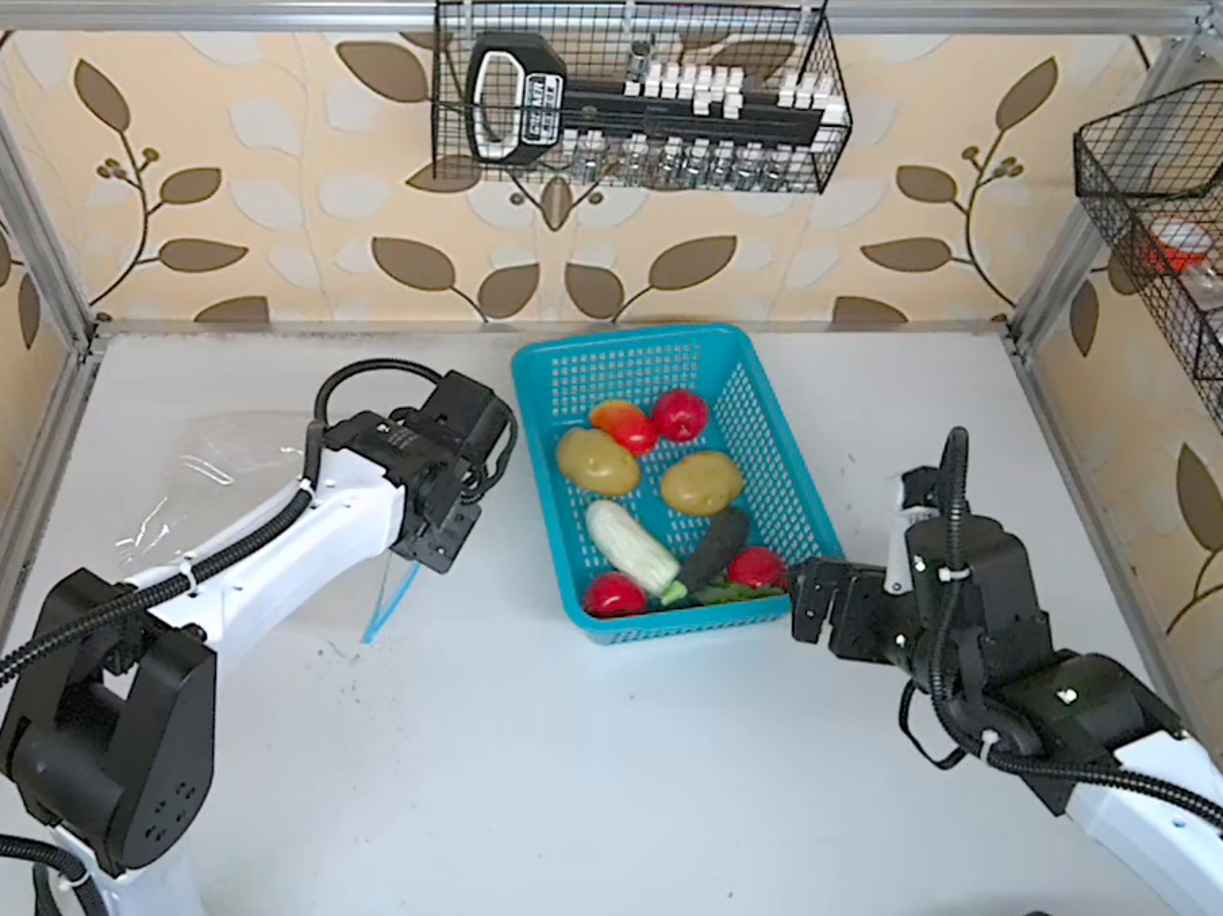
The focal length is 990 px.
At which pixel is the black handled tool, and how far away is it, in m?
(522, 99), 0.847 m
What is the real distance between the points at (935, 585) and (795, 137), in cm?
43.5
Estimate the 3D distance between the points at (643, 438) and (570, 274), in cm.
24.3
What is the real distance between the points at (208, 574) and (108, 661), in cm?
6.8
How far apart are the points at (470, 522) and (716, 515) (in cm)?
32.6
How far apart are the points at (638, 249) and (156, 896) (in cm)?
85.3
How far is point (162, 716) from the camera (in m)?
0.457
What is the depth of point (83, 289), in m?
1.230
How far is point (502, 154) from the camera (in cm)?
88.4
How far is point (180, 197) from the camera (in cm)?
111.7
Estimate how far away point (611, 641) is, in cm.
93.7
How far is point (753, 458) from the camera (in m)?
1.036
